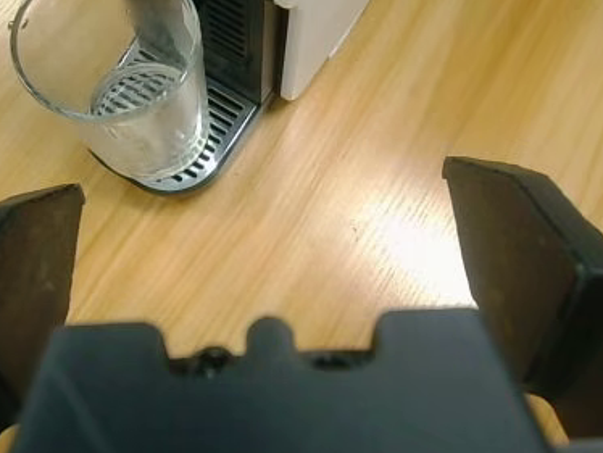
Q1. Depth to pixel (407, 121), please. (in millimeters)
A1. 306 millimeters

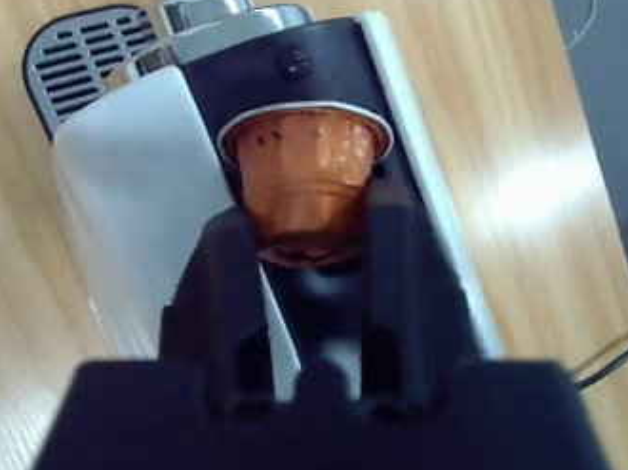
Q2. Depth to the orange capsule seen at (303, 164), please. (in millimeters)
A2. 116 millimeters

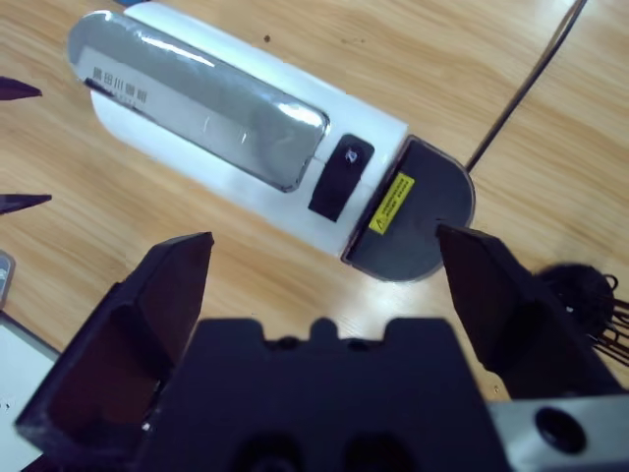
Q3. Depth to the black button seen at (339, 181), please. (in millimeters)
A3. 163 millimeters

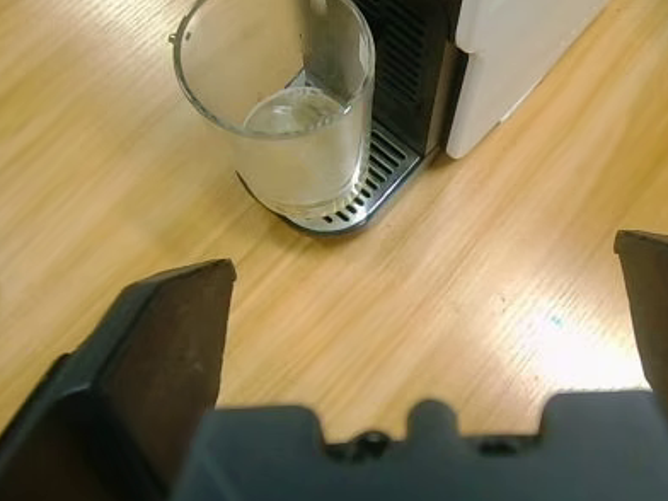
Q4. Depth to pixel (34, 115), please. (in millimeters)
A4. 326 millimeters

